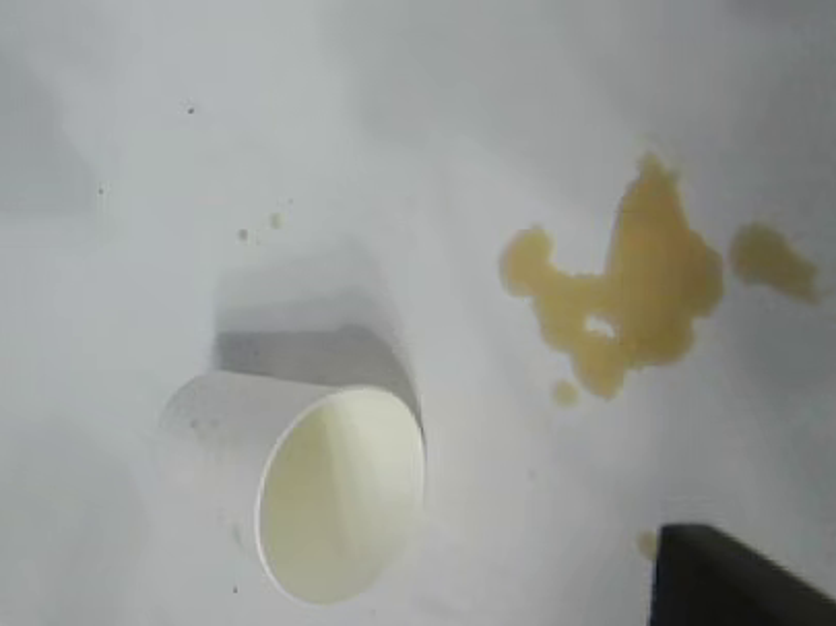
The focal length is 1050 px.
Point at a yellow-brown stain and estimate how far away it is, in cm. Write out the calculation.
Pixel: (661, 284)
Endpoints: (541, 332), (699, 235)
Span in pixels = √((699 - 541)² + (332 - 235)²) = 185 px
Physical span ≈ 5.4 cm
Distance = focal length × physical span / span in pixels = 1050 × 5.4 / 185 = 30.6 cm
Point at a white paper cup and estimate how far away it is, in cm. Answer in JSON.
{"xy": [308, 470], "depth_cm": 39.5}
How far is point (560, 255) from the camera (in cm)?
30.6
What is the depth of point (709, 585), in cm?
10.6
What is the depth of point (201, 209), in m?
0.43
